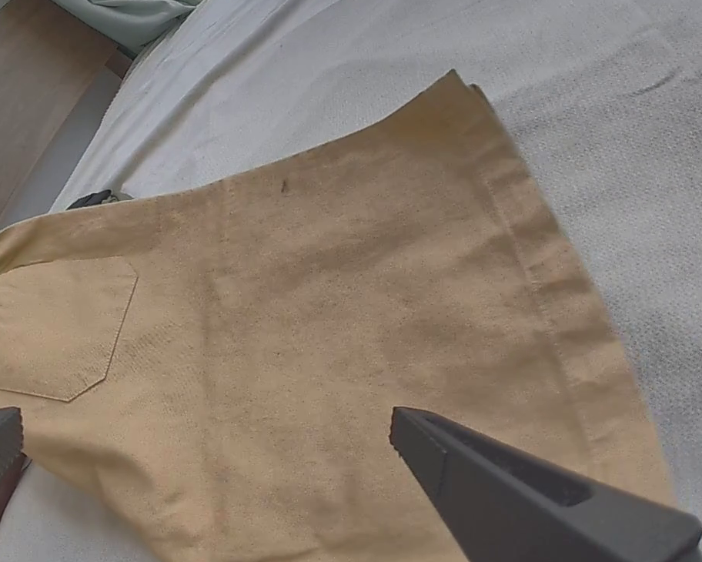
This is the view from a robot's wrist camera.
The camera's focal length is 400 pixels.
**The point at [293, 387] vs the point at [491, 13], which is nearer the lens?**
the point at [293, 387]

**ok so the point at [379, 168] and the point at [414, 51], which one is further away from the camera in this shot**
the point at [414, 51]

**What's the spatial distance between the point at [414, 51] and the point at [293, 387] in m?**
about 0.262 m

